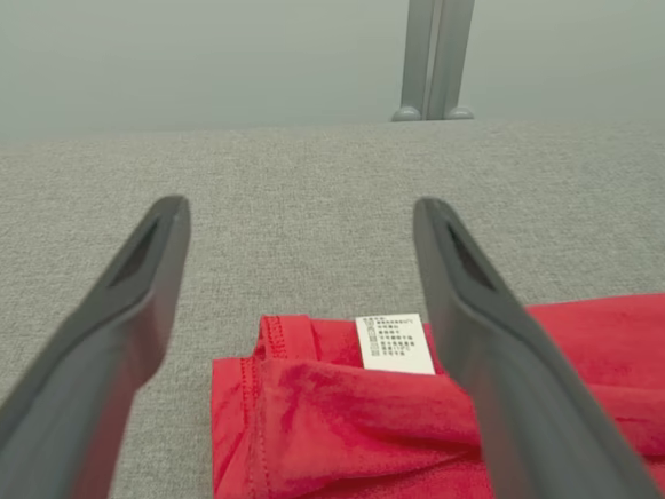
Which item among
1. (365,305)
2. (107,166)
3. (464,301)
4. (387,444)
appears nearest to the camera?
(464,301)

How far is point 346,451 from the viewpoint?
19.6 cm

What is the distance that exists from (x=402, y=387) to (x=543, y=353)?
4.94 inches

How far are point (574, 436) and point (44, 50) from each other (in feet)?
2.434

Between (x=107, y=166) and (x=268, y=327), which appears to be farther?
(x=107, y=166)

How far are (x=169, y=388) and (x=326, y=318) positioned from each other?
2.99 inches

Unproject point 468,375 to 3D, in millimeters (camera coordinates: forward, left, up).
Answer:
(87, -20, -18)

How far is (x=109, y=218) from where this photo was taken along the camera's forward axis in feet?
1.052

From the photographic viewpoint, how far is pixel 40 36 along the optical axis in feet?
2.070

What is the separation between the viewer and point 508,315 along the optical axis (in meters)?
0.083

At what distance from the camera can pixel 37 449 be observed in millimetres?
61

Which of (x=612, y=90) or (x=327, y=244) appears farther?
(x=612, y=90)

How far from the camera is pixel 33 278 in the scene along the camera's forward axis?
0.918ft

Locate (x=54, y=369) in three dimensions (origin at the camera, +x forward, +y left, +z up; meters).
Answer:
(0.068, 0.034, -0.015)

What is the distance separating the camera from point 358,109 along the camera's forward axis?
737mm

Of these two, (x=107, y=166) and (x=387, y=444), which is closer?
(x=387, y=444)

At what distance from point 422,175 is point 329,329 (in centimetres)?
16.1

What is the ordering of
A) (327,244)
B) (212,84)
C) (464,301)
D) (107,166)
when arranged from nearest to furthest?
(464,301) → (327,244) → (107,166) → (212,84)

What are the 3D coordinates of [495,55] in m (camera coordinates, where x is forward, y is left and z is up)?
(0.705, -0.207, 0.248)

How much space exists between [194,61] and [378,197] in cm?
44.1

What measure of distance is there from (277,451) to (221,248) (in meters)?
0.137

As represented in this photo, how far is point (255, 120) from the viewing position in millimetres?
731

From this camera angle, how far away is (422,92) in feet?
2.412
